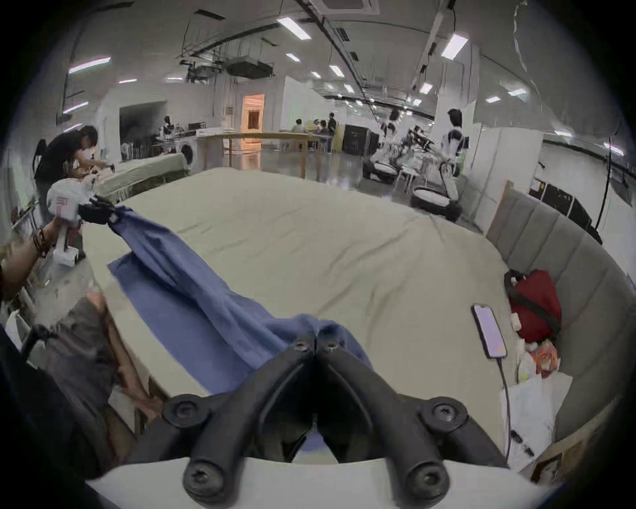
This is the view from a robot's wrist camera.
The spot at pixel [427, 197] sits 203 cm from the camera.
A string stretched from the spot at pixel [193, 122] to the spot at pixel [325, 179] would measure 636 cm.
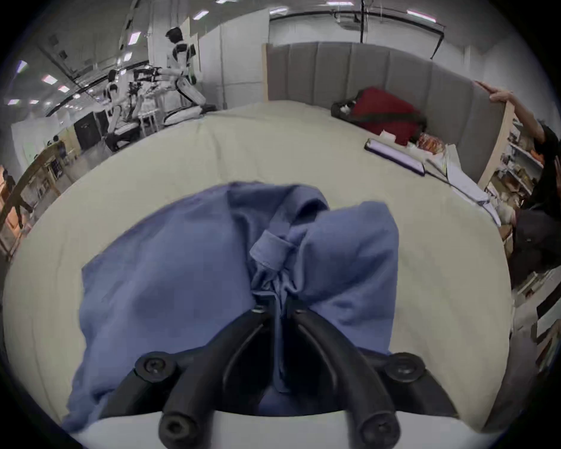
The spot at pixel [256, 165] sits 26 cm from the camera.
A string stretched from the spot at pixel [399, 337] to the spot at pixel [171, 175] would measure 37 cm.
